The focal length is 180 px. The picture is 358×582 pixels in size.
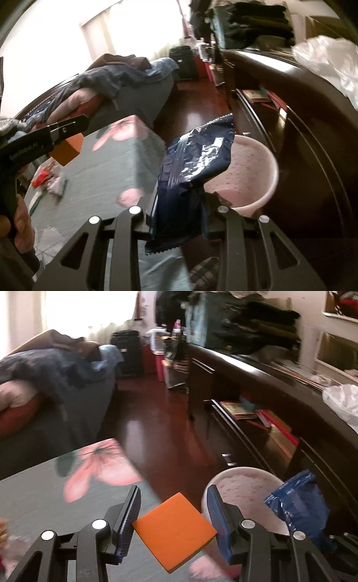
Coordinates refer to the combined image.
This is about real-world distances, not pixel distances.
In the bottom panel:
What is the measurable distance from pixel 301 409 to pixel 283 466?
0.789ft

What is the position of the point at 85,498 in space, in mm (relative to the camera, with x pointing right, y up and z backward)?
(-149, -98, -246)

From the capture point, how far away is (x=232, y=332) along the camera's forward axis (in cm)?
60.5

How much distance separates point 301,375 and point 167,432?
3.541ft

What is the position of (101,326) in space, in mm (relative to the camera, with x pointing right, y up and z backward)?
(-1208, 1774, -2283)

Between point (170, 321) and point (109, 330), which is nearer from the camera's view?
point (170, 321)

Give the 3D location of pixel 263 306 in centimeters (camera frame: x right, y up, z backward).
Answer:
(30.4, 46.5, -46.4)

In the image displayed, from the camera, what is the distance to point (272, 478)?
1.308ft

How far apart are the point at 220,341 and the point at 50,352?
2.587 ft

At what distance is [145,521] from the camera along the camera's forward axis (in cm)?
9.0

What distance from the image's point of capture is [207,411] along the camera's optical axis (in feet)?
3.40

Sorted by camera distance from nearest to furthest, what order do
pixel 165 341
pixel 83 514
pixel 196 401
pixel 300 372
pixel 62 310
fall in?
1. pixel 83 514
2. pixel 300 372
3. pixel 196 401
4. pixel 165 341
5. pixel 62 310

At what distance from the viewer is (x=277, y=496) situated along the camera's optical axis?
6.92 inches

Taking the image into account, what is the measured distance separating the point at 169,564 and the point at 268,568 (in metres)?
0.05

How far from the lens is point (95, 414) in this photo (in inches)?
39.12

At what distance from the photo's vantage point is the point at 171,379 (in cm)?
204.7

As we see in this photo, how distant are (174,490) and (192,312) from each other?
105.0cm

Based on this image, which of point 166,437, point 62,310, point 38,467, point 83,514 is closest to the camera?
point 83,514

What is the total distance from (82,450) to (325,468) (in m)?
0.53

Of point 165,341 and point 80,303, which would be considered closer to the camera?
point 165,341

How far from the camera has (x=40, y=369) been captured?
1.204 ft

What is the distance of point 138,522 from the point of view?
3.51 inches

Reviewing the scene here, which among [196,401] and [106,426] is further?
[106,426]
